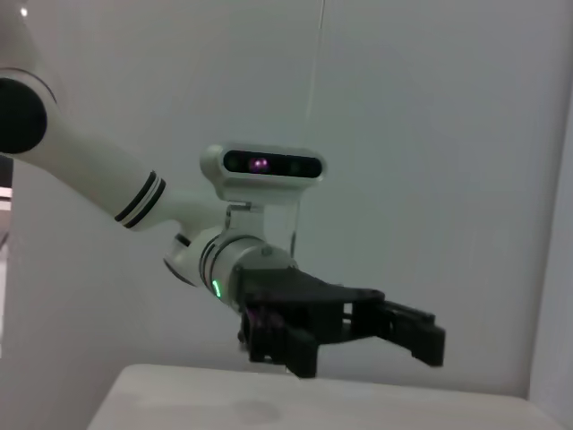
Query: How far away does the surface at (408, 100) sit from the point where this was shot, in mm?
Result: 795 mm from the camera.
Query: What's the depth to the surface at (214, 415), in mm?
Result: The surface at (214, 415) sits about 636 mm away.
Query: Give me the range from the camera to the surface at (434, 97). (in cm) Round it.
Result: About 80 cm from the camera.
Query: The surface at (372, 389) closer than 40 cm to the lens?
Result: No.
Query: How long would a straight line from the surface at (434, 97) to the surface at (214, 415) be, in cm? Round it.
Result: I get 53 cm.
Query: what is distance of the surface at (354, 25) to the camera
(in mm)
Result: Estimated at 769 mm.
